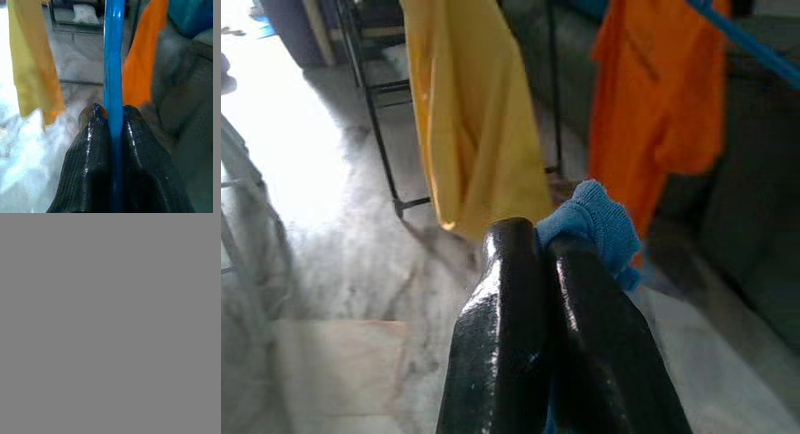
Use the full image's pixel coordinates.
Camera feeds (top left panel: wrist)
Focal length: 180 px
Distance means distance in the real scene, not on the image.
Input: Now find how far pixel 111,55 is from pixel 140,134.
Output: about 0.04 metres
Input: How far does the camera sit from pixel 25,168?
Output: about 0.75 metres
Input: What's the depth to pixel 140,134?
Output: about 0.07 metres
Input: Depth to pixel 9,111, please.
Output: about 0.92 metres
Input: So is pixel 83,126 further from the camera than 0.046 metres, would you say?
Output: yes
